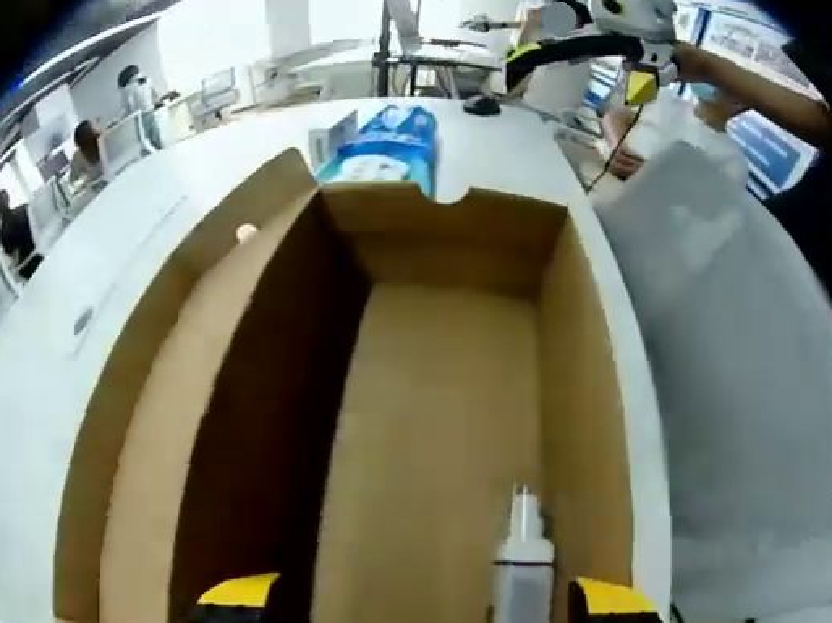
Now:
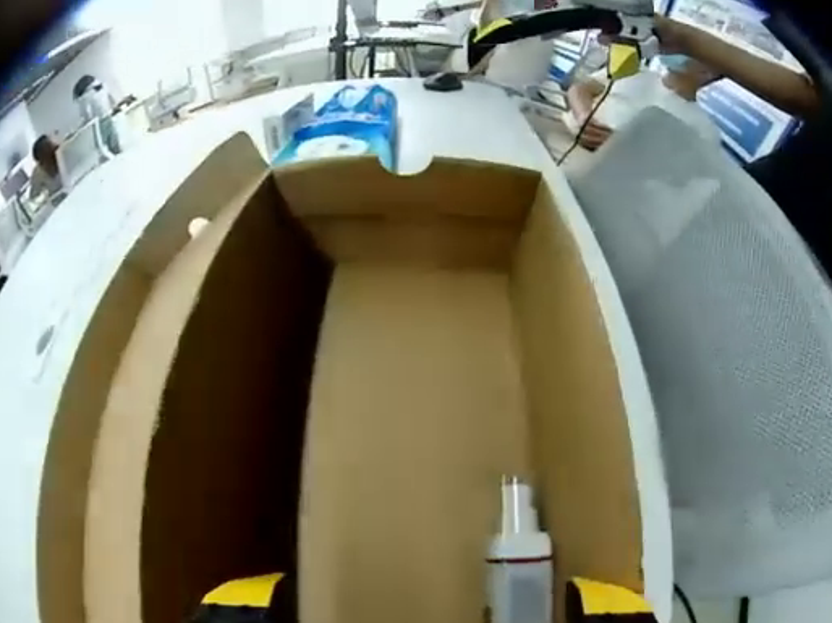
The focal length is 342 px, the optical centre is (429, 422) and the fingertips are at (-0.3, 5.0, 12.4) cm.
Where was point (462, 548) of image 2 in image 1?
[470, 549]
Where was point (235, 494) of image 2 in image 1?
[268, 485]
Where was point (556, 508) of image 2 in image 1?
[560, 518]
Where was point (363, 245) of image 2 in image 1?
[401, 262]
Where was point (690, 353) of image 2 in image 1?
[704, 380]
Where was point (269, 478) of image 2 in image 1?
[299, 473]
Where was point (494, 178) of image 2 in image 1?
[524, 211]
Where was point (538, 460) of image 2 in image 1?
[547, 473]
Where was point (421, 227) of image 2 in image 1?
[455, 249]
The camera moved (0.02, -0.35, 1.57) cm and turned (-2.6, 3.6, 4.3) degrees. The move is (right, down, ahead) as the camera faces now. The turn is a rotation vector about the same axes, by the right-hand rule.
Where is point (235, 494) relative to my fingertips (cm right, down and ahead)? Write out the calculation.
In image 1: (268, 485)
Lens distortion: too large to triangulate
Depth ≈ 13.2 cm
Right of the camera ≈ -8.6 cm
Down from the camera ≈ 3.2 cm
Offset = (right, down, depth) - fingertips = (-8.6, 3.2, 13.2) - (-0.3, 5.0, 12.4) = (-8.3, -1.8, 0.8) cm
If I closed now, would that point be between the fingertips? no
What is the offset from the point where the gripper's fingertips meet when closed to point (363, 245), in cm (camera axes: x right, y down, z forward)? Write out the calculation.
In image 1: (401, 262)
Lens distortion: too large to triangulate
Depth ≈ 20.0 cm
Right of the camera ≈ -4.3 cm
Down from the camera ≈ -11.6 cm
Offset = (right, down, depth) - fingertips = (-4.3, -11.6, 20.0) - (-0.3, 5.0, 12.4) = (-4.0, -16.6, 7.6) cm
If I closed now, would that point be between the fingertips? no
